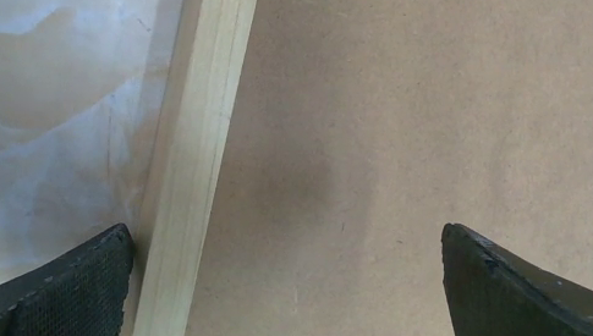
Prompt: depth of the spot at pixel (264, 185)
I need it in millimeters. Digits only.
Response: 166

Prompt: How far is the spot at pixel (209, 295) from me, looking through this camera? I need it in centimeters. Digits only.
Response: 16.3

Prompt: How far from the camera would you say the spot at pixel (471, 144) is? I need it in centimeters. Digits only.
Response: 21.0

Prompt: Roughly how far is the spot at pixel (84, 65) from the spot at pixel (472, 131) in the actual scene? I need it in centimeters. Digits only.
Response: 14.4

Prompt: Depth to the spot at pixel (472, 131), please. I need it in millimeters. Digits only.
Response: 209

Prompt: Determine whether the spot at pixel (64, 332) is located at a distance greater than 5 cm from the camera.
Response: yes

